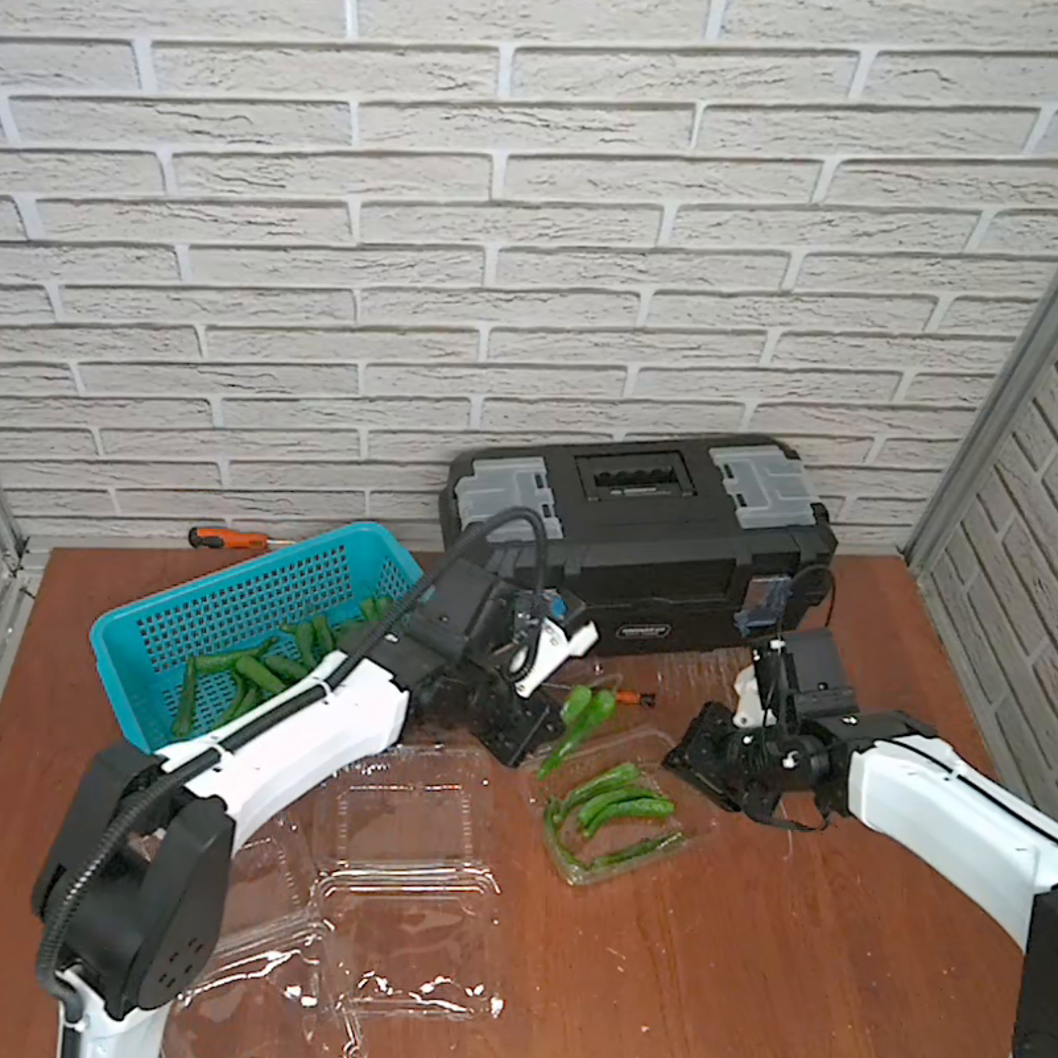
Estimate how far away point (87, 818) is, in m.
0.514
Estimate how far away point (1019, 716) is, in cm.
107.4
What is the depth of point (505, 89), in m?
0.846
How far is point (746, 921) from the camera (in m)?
0.930
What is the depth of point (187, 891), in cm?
49.8
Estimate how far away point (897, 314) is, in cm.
102.0
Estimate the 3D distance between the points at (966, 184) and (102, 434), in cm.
95.3
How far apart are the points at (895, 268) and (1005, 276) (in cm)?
11.5
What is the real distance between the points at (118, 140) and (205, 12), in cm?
14.4
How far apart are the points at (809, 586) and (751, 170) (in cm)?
42.1
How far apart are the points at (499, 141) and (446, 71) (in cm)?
7.8
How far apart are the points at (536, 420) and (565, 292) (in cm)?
16.5
